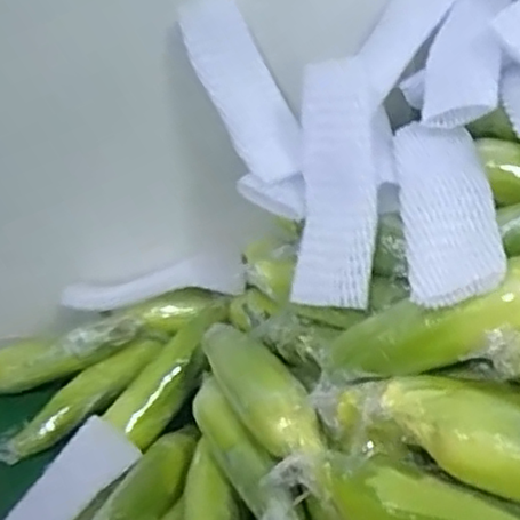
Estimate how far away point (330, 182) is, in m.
0.611
